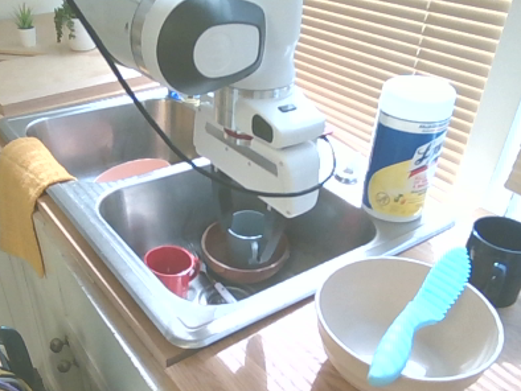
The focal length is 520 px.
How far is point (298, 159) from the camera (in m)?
0.522
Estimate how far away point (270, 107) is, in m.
0.523
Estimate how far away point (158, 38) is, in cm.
43.8
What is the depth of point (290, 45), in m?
0.507
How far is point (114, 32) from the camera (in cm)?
49.3
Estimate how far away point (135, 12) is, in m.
0.462
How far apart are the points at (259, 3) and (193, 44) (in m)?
0.080
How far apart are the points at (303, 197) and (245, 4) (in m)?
0.197
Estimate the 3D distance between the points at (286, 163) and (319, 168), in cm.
4.2
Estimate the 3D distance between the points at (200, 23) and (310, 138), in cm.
16.3
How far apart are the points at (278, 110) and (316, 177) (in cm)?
8.1
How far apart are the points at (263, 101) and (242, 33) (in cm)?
8.9
